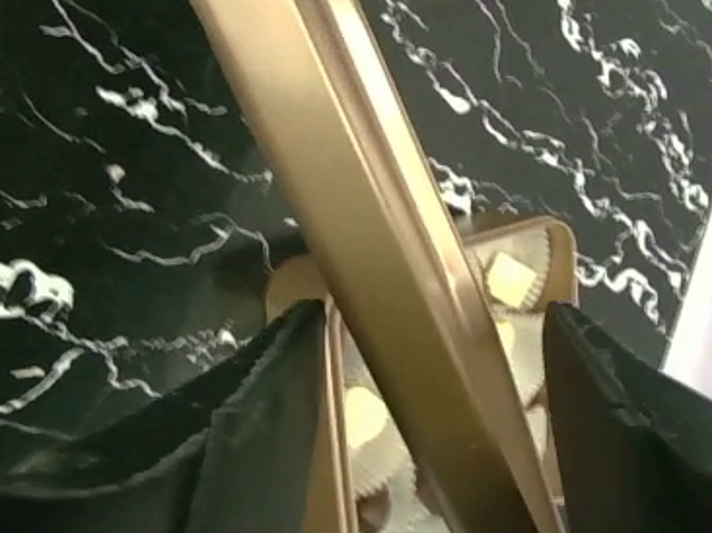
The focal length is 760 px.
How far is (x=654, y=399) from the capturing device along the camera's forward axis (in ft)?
0.298

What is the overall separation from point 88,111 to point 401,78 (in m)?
0.175

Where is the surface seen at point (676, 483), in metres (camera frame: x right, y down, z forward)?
(0.028, 0.019, 0.064)

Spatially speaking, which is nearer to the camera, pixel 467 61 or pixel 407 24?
pixel 407 24

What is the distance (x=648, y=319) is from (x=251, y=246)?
0.389m

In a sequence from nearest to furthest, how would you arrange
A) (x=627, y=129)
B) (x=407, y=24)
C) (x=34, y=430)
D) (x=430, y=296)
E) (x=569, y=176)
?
(x=430, y=296)
(x=34, y=430)
(x=407, y=24)
(x=569, y=176)
(x=627, y=129)

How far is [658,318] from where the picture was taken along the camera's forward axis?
2.107ft

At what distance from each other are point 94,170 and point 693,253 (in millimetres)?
531

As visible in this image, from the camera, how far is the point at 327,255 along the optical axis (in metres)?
0.100

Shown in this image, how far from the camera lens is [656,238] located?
62.3cm

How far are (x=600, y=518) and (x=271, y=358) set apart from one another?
0.162 feet

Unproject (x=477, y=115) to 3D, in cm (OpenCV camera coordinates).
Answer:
(7.7, -9.5, 47.2)

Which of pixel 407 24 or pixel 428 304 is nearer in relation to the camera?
pixel 428 304

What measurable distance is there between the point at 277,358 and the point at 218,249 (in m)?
0.275

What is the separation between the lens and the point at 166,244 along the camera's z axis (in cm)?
36.3

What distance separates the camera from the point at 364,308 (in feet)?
0.336

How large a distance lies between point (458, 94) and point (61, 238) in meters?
0.243

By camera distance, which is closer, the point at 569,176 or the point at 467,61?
the point at 467,61

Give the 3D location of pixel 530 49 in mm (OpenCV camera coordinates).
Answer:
(116, -145, 493)

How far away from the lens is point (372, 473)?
0.425 m

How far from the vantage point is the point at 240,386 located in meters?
0.102

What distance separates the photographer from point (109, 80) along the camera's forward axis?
0.336 metres

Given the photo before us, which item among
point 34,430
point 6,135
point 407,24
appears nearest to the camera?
point 6,135
